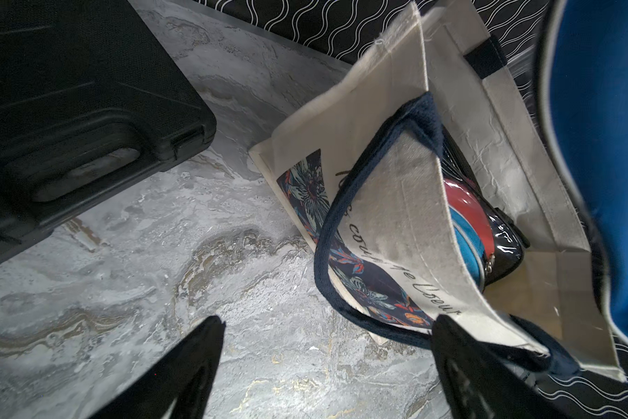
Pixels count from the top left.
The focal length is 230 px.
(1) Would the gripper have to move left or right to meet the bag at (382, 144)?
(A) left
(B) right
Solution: (B)
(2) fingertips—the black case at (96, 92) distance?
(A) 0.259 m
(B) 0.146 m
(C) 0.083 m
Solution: (A)
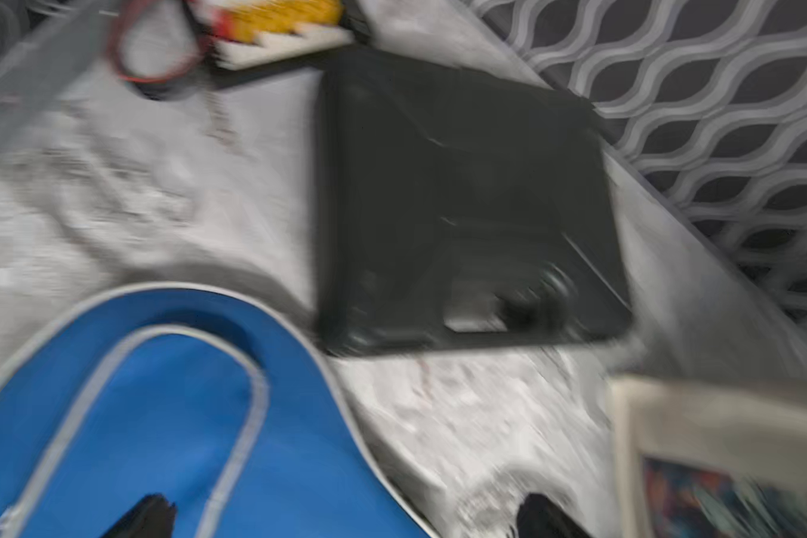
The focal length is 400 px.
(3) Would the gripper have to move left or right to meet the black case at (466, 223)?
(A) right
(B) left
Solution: (A)
